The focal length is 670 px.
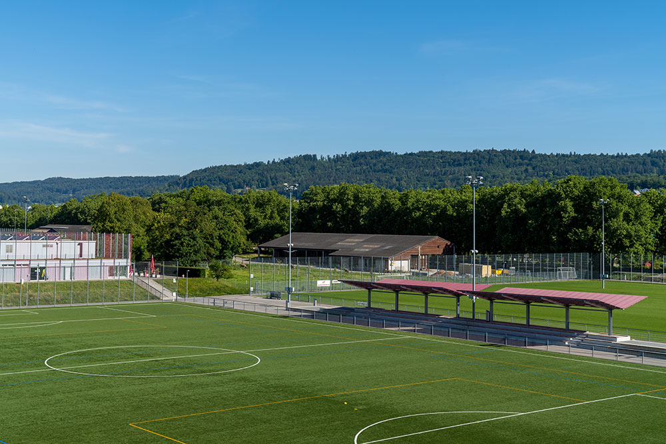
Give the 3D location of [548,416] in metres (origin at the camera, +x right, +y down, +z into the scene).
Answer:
(8.46, 7.63, 26.34)

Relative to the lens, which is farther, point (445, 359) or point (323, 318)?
point (323, 318)

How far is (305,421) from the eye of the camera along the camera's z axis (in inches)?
993

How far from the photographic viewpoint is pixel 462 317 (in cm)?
5706

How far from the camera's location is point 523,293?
50.3 meters

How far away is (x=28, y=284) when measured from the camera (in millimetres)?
73188

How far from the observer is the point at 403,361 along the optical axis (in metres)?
38.8

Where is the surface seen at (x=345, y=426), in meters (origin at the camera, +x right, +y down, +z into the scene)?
(0.45, 7.51, 24.66)

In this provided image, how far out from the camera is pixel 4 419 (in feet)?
82.5

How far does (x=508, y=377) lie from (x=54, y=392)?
21787mm

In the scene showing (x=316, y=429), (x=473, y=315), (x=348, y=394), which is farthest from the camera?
(x=473, y=315)

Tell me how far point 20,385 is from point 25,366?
16.3 ft

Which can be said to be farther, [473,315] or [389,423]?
[473,315]

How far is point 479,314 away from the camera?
2291 inches

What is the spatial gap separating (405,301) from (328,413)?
170 feet

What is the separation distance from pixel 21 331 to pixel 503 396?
1451 inches

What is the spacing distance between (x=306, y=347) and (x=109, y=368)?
12.9 meters

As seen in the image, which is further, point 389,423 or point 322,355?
point 322,355

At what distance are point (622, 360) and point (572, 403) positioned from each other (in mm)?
13145

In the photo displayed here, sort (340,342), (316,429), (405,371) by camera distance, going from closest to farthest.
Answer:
(316,429), (405,371), (340,342)

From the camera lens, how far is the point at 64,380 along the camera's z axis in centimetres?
3253

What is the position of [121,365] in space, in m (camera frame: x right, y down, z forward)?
(-11.53, 7.84, 36.59)

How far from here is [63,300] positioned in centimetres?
7181
